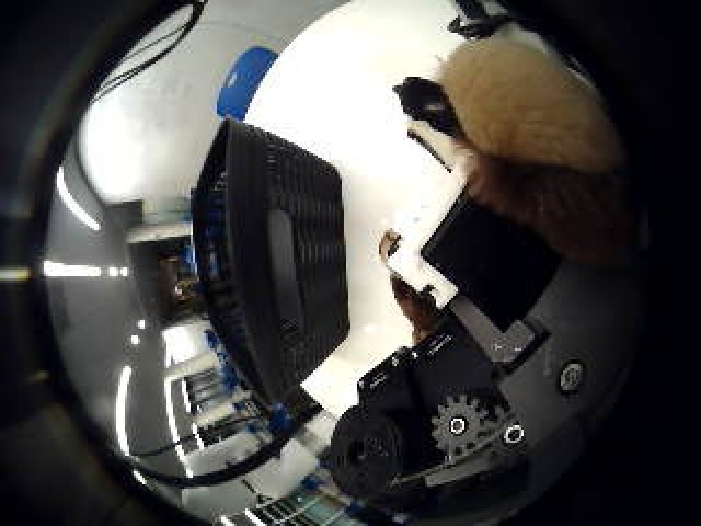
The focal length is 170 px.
the spot at (268, 268) distance to camera: 108mm.
the spot at (340, 218) depth (from camera): 192mm.
the spot at (305, 360) z distance from camera: 145mm.
which nearer the spot at (329, 259) vs the spot at (235, 378): The spot at (329, 259).
the spot at (366, 119) depth from viewpoint: 157mm.
